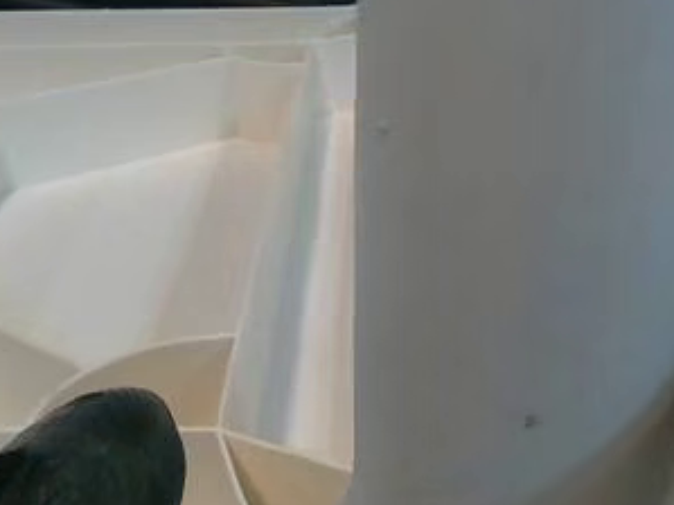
Q1. What's the 3D distance point 373,433 to point 167,179? Tell me briefly.
A1. Roughly 0.273 m.

Q2. Has point 373,433 got more than 0.07 m of space between it and the camera? Yes or no?
A2. yes

Q3. I want to know how far point 395,474 is from the camera. Tell me briefly.
A3. Roughly 0.090 m from the viewpoint.

Q4. Is the gap between the camera and point 131,440 smaller than 0.059 m? Yes or no?
A4. no

Q5. Let me know the depth of point 167,179. Tell me briefly.
A5. I'd say 0.352 m.

Q6. quick check: point 483,222 or point 210,431 closer to cam? Tell me briefly.
A6. point 483,222

Q7. What distance is point 433,71 from the camera at? Tell me briefly.
A7. 0.071 m.

